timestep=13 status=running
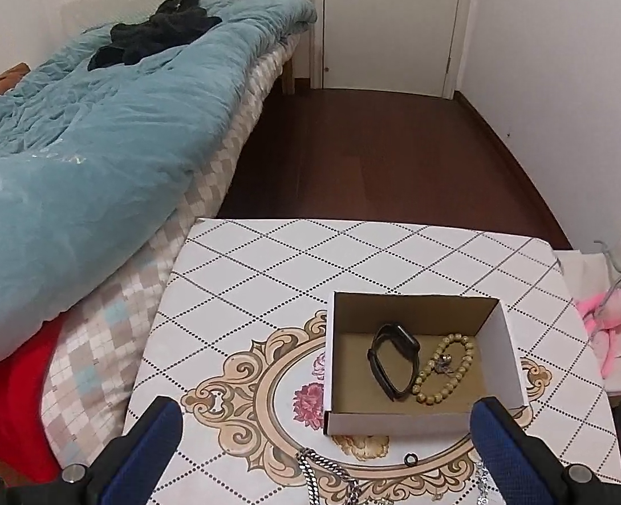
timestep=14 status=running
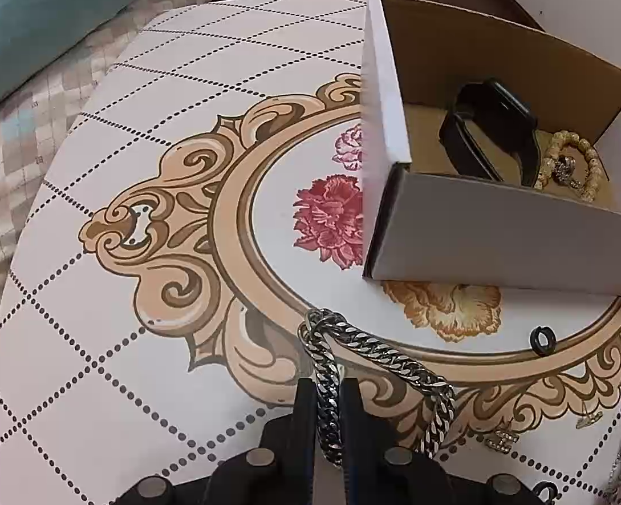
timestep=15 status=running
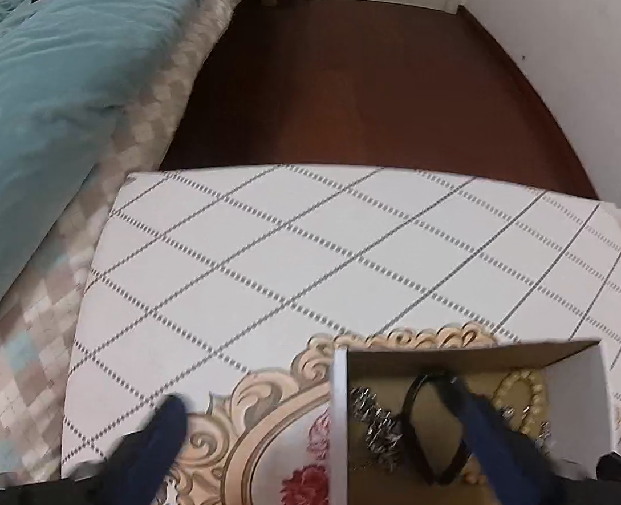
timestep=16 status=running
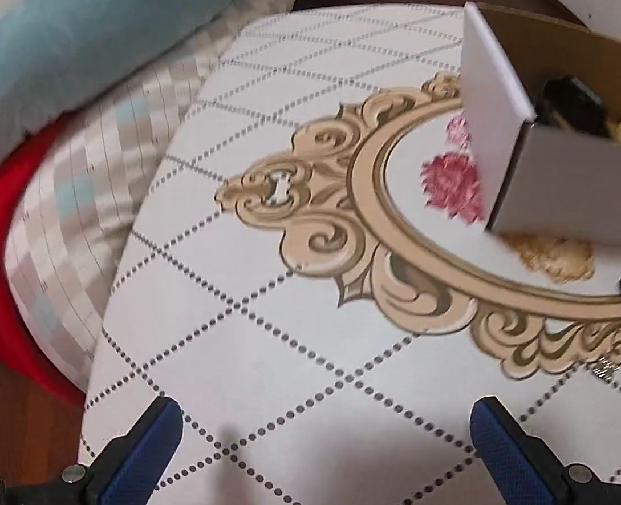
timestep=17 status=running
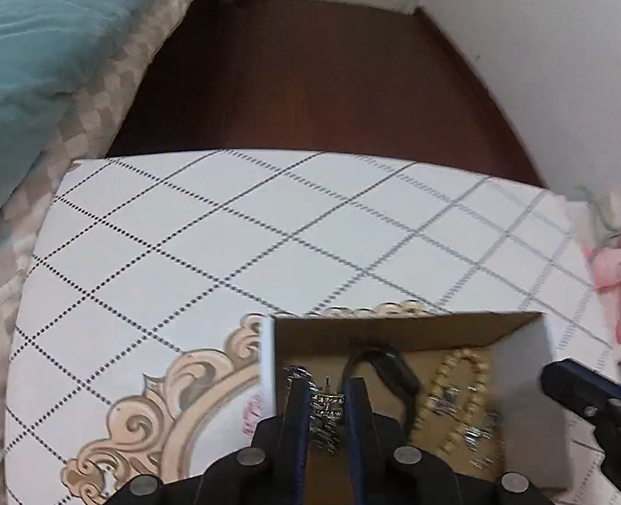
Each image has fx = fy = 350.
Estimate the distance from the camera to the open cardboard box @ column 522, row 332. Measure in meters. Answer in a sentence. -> From where the picture was taken, the open cardboard box @ column 522, row 332 is about 0.203 meters away.
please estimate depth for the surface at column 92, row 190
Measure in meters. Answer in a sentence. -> The surface at column 92, row 190 is at a depth of 0.266 meters.
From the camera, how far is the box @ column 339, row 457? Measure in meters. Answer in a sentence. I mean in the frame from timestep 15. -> The image puts the box @ column 339, row 457 at a depth of 0.136 meters.
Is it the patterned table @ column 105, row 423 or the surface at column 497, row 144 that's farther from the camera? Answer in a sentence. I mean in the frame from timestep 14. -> Looking at the patterned table @ column 105, row 423 and the surface at column 497, row 144, the one further back is the surface at column 497, row 144.
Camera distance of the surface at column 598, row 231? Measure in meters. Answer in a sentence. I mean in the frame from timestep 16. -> The distance from the camera to the surface at column 598, row 231 comes out to 0.128 meters.
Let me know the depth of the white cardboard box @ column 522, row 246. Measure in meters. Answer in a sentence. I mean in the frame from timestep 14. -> The white cardboard box @ column 522, row 246 sits 0.105 meters from the camera.
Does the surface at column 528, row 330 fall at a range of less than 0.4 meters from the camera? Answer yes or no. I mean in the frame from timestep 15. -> yes
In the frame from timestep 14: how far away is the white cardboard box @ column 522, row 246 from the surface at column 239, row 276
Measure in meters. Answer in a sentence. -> The distance of the surface at column 239, row 276 from the white cardboard box @ column 522, row 246 is about 0.110 meters.
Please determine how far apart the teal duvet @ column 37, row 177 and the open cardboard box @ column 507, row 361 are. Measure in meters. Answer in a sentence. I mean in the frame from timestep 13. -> From the teal duvet @ column 37, row 177 to the open cardboard box @ column 507, row 361 it is 0.548 meters.
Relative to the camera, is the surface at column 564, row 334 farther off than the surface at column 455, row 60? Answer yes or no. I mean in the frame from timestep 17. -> no
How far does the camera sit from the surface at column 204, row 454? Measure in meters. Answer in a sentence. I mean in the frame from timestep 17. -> Seen from the camera, the surface at column 204, row 454 lies at a depth of 0.180 meters.
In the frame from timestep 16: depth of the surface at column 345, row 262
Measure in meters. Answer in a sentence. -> The camera depth at the surface at column 345, row 262 is 0.160 meters.
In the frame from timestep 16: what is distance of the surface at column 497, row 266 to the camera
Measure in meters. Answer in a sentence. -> From where the picture was taken, the surface at column 497, row 266 is about 0.144 meters away.
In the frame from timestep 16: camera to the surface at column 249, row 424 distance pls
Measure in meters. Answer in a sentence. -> The distance from the camera to the surface at column 249, row 424 is 0.132 meters.
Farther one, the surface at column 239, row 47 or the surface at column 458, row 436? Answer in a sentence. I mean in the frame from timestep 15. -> Measured from the camera, the farther of the surface at column 239, row 47 and the surface at column 458, row 436 is the surface at column 239, row 47.
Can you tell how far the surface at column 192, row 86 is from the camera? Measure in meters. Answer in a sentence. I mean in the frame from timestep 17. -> The camera is separated from the surface at column 192, row 86 by 1.035 meters.
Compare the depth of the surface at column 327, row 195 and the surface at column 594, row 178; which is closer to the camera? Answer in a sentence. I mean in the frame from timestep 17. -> Of the surface at column 327, row 195 and the surface at column 594, row 178, nearest the camera position is the surface at column 327, row 195.
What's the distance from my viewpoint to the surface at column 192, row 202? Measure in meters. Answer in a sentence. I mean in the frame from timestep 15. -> The surface at column 192, row 202 appears at a camera distance of 0.292 meters.
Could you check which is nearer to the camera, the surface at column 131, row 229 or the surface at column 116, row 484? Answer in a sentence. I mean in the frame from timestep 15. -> Looking at the surface at column 131, row 229 and the surface at column 116, row 484, what sits nearer the lens is the surface at column 116, row 484.
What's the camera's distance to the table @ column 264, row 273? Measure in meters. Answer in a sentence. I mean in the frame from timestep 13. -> Judging by eye, the table @ column 264, row 273 is 0.428 meters from the camera.
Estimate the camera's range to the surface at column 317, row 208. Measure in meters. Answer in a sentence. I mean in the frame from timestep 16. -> The camera depth at the surface at column 317, row 208 is 0.178 meters.
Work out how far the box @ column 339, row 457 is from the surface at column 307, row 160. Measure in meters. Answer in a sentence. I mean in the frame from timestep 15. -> The straight-line distance between the box @ column 339, row 457 and the surface at column 307, row 160 is 0.847 meters.
